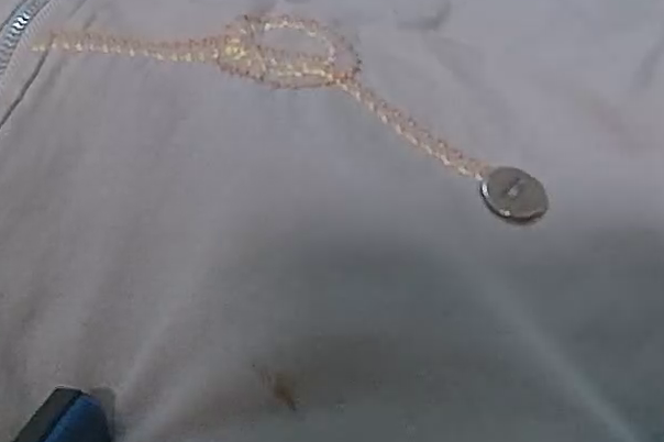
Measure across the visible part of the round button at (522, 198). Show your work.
Physical size ≈ 1.5 cm
Edges: (481, 180), (546, 209)
Apparent size = √((546 - 481)² + (209 - 180)²) = 71 px
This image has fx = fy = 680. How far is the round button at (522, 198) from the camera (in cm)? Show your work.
Depth = focal length × physical size / apparent size = 680 × 1.5 / 71 = 14.4 cm
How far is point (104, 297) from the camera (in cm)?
11.5
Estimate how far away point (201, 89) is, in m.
0.157
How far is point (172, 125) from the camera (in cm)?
14.8
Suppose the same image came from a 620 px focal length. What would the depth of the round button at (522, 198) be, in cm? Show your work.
Depth = focal length × physical size / apparent size = 620 × 1.5 / 71 = 13.1 cm
